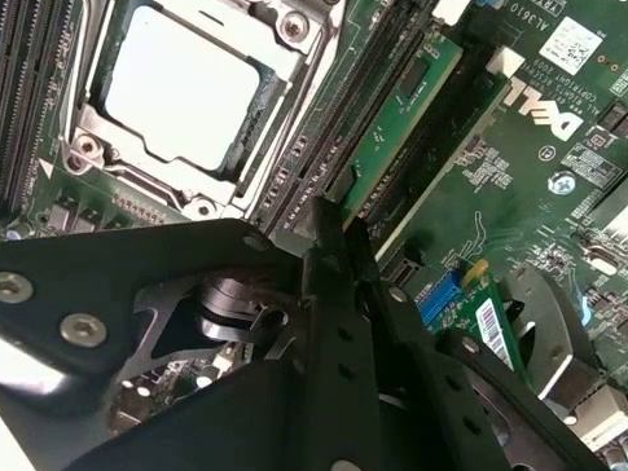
Operator: distance camera the surface at (x=532, y=109)
Robot: About 6 in.
Operator: distance camera the surface at (x=495, y=309)
Robot: About 6 in.
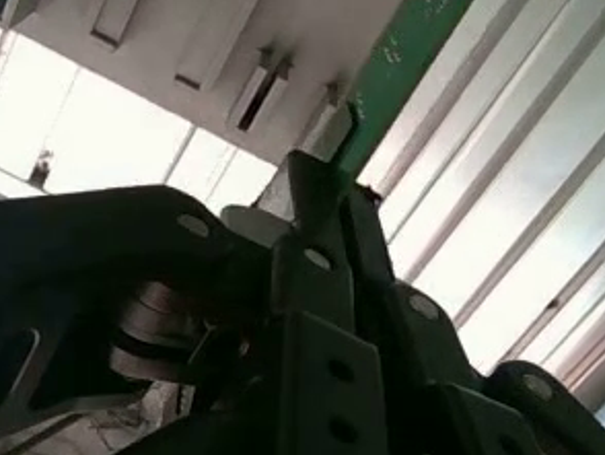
Operator: distance camera the surface at (x=525, y=404)
Robot: About 5 in.
Operator: distance camera the surface at (x=87, y=122)
Robot: About 16 in.
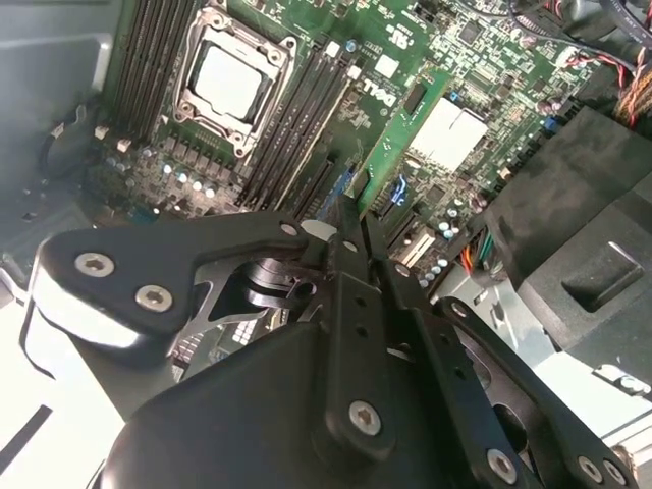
Operator: distance camera the surface at (x=634, y=260)
Robot: About 7 in.
Operator: distance camera the surface at (x=495, y=234)
Robot: About 11 in.
